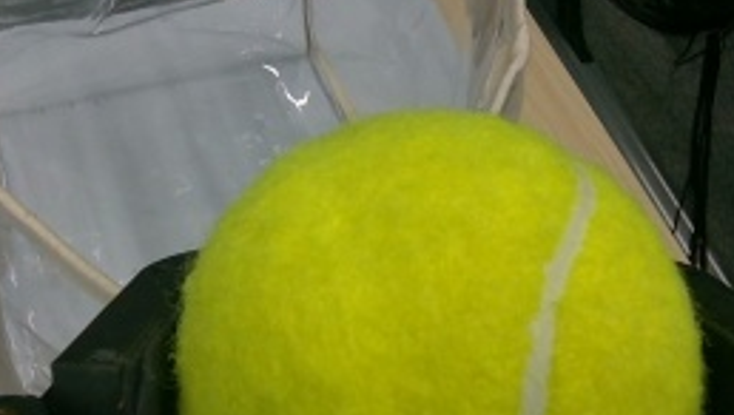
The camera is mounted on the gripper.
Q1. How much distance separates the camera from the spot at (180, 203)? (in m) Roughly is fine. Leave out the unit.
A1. 0.39

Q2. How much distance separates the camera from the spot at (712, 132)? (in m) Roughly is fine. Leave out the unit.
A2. 1.42

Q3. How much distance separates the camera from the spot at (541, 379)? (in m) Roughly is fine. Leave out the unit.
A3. 0.05

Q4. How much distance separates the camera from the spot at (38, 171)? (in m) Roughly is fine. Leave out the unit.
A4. 0.38

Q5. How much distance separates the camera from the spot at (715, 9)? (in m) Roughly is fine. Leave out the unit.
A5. 1.49

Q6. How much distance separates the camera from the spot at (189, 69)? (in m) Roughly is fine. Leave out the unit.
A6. 0.44

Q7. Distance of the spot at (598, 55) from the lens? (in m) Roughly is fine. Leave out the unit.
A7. 1.47

